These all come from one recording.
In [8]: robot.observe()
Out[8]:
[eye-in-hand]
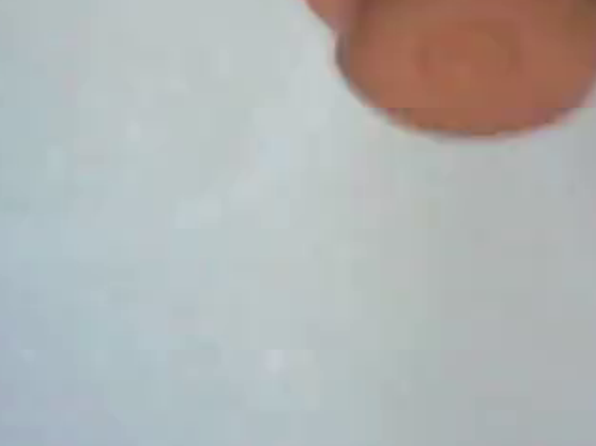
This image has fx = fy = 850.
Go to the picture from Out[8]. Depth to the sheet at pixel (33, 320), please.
Around 16.8 centimetres.

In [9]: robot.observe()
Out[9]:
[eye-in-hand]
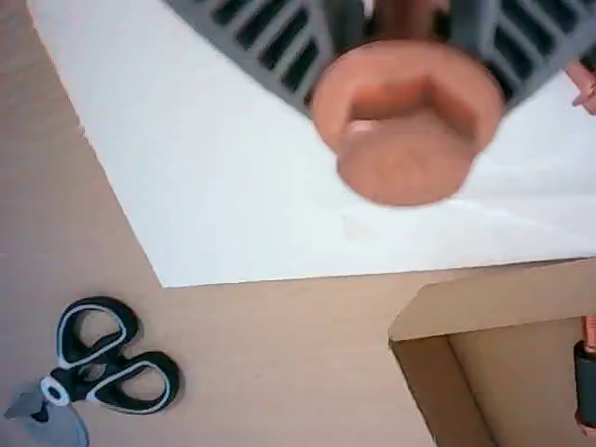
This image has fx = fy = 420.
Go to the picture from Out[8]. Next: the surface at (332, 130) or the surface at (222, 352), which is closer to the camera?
The surface at (332, 130), by the look of it.

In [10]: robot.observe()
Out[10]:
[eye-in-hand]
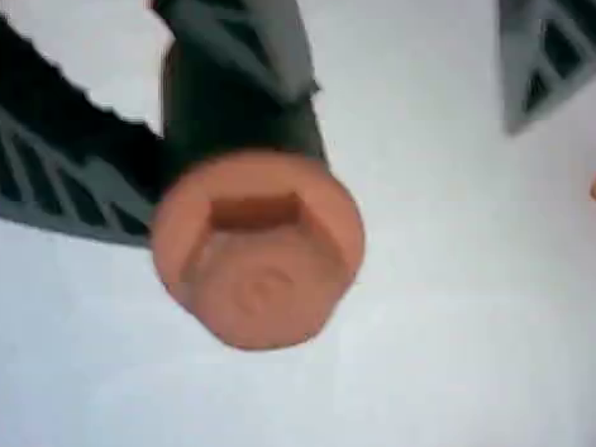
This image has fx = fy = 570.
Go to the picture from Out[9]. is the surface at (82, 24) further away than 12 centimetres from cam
Yes

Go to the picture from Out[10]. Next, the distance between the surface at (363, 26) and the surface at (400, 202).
Close to 9.3 centimetres.

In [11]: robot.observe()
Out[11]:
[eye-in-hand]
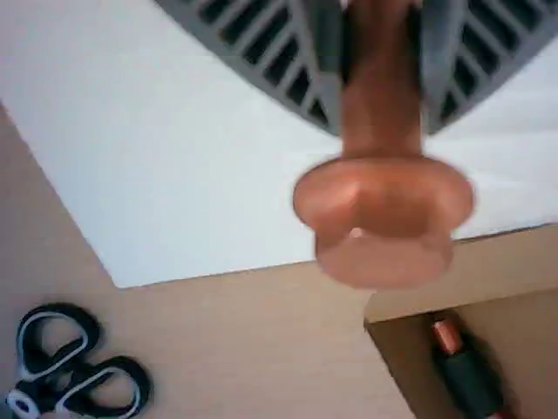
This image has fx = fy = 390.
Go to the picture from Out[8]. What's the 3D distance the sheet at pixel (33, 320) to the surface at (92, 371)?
Around 1.7 centimetres.

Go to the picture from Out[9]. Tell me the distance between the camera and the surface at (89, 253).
It's 32.9 centimetres away.

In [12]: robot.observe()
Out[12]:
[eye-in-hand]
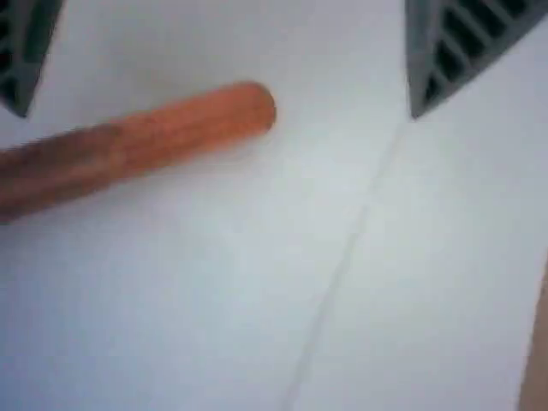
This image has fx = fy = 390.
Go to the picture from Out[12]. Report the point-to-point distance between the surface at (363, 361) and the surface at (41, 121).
19.7 centimetres or so.

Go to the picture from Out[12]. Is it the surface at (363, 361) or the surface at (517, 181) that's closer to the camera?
The surface at (517, 181) is nearer.

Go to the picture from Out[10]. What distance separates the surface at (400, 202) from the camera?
29.7 centimetres or so.

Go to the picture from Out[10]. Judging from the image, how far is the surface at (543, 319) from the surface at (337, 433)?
I'd say 12.7 centimetres.

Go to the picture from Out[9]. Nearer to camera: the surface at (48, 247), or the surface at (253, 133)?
The closer one is the surface at (253, 133).

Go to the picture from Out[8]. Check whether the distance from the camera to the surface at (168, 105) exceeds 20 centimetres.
No

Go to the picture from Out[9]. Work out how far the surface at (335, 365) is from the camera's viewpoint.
Depth: 29.9 centimetres.

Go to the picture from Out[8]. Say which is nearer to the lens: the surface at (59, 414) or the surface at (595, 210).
The surface at (595, 210) is the nearer one.

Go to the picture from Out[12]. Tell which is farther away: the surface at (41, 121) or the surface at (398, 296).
That would be the surface at (41, 121).

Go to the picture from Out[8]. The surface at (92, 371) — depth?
I'd estimate 17.5 centimetres.

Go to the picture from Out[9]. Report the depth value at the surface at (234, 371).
Roughly 31.9 centimetres from the viewpoint.

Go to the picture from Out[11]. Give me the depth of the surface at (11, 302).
24.6 centimetres or so.

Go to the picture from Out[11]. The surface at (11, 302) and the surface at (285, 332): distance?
About 18.1 centimetres.

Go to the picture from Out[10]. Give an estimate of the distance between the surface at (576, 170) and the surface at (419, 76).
Close to 9.9 centimetres.

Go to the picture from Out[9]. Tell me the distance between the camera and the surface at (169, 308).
The camera is 32.5 centimetres from the surface at (169, 308).

